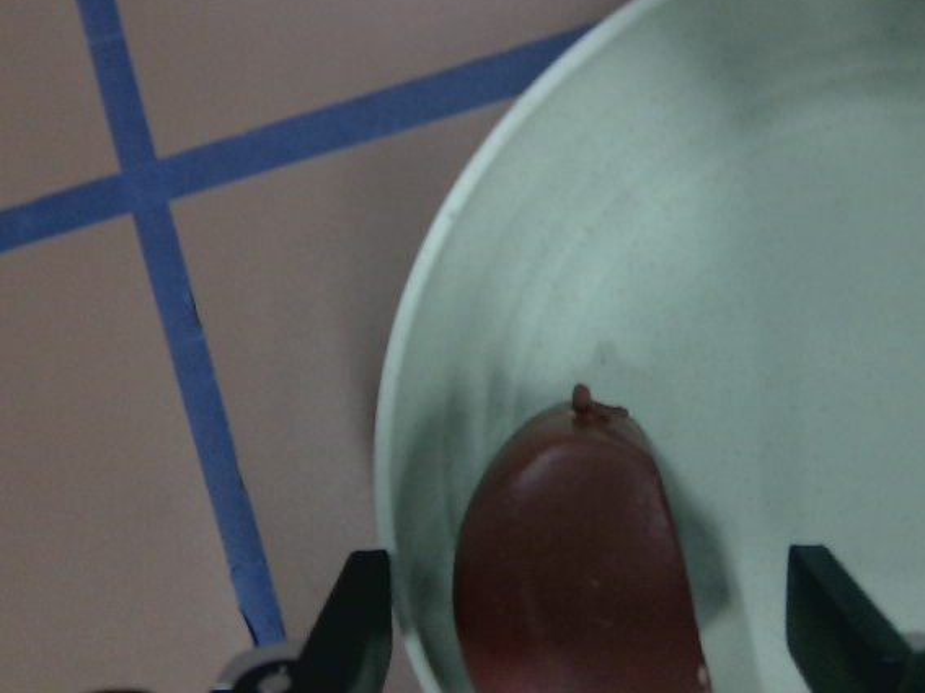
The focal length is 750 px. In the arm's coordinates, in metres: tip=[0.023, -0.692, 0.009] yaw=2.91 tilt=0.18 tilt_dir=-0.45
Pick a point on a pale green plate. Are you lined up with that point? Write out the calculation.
Pale green plate: pixel (756, 216)
Where the gripper would land: (584, 575)
Offset right in the image ≈ 0.034 m
Offset up in the image ≈ 0.076 m
Image right, in the arm's axes = (cos(yaw), sin(yaw)) = (cos(2.91), sin(2.91)) = (-0.973, 0.230)
Image up, in the arm's axes = (-sin(yaw), cos(yaw)) = (-0.230, -0.973)
Move = offset right × image right + offset up × image up = 0.034 × (-0.973, 0.230) + 0.076 × (-0.230, -0.973) = (-0.051, -0.066) m
New position = tip + move = (0.023, -0.692) + (-0.051, -0.066) = (-0.028, -0.758) m
Length of the move = √((-0.051)² + (-0.066)²) = 0.083 m
Lined up (within 0.02 m)? 0.083 ≥ 0.02, so no
